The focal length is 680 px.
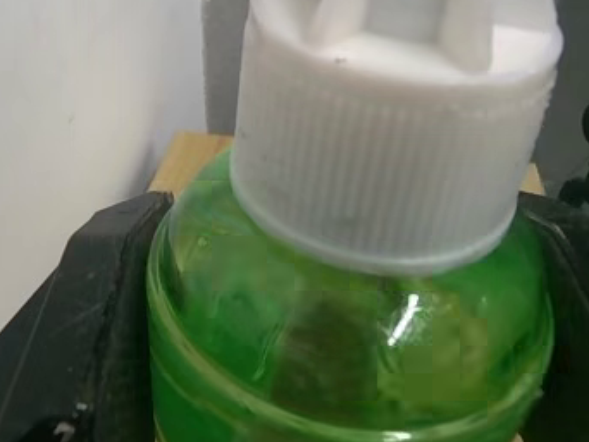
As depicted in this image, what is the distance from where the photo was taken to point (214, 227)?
0.067 m

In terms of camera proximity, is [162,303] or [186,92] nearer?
[162,303]

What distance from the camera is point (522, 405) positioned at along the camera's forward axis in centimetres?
6.8

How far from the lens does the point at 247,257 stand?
0.212ft

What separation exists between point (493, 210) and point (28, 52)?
0.296 meters

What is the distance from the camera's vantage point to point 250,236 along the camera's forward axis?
0.065 m

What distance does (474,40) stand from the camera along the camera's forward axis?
0.182 feet

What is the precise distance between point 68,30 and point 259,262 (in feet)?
1.060

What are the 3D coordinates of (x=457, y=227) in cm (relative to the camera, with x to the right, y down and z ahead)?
(1.4, 0.0, 6.2)

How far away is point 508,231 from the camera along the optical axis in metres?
0.069

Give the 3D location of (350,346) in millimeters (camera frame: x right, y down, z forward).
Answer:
(5, 11, 63)

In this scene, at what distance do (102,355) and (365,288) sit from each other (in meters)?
0.024

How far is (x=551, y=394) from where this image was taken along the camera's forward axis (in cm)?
7.2

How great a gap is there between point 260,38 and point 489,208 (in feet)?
0.085

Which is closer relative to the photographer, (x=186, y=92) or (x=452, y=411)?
(x=452, y=411)

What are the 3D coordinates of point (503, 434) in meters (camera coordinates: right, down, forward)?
(0.020, 0.021, 0.069)

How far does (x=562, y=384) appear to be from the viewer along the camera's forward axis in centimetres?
7.0

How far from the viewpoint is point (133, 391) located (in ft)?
0.222

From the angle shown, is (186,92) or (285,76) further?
(186,92)
